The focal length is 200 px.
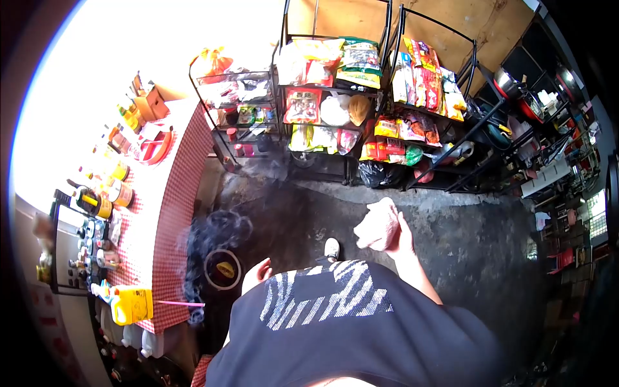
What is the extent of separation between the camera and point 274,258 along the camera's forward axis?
136.2cm

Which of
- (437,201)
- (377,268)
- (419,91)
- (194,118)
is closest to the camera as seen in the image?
(377,268)

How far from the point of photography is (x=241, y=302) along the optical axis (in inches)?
12.68

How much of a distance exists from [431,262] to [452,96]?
4.333 ft

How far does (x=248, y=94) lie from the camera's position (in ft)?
2.933

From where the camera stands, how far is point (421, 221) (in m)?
1.554

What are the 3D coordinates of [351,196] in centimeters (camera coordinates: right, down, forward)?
(25.4, -1.8, 155.7)

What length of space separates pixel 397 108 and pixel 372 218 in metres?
0.758

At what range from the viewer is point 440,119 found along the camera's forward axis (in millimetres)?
1038

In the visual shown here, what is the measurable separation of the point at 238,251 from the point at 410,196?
1471 millimetres

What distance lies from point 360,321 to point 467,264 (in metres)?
1.931

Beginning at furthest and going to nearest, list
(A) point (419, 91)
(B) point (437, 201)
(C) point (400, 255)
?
1. (B) point (437, 201)
2. (A) point (419, 91)
3. (C) point (400, 255)

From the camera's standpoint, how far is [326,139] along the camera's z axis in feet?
3.952

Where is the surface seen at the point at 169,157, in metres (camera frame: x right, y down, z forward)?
(-0.694, -0.192, 0.713)

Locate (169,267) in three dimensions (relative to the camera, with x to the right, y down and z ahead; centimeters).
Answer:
(-68.2, 31.2, 66.9)

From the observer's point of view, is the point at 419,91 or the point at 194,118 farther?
the point at 194,118

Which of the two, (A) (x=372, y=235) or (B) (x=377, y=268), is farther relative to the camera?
(A) (x=372, y=235)

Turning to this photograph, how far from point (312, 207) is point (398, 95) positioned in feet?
3.367

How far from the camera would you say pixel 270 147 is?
60.93 inches

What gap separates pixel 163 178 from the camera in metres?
0.677

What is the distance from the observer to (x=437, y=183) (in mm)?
1626

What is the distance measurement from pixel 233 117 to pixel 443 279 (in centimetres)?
210.0

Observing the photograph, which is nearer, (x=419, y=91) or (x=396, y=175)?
(x=419, y=91)
